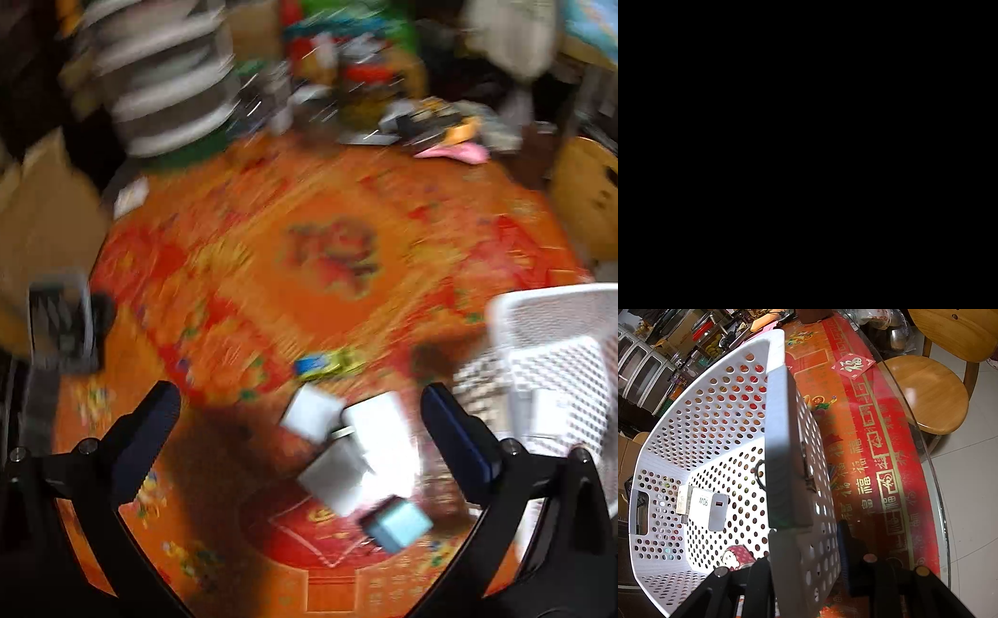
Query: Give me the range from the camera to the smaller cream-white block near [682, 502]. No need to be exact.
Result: approximately 23 cm
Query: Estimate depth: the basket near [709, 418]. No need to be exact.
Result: approximately 18 cm
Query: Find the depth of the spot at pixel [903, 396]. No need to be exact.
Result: approximately 19 cm
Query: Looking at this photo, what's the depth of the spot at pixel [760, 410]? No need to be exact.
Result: approximately 19 cm
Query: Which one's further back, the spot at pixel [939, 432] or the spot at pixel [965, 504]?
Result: the spot at pixel [965, 504]
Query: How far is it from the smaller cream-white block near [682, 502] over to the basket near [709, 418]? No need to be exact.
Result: approximately 16 cm
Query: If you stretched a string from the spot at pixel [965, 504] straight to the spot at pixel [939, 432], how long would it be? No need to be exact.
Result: approximately 53 cm
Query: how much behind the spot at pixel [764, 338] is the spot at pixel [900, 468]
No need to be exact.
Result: approximately 5 cm
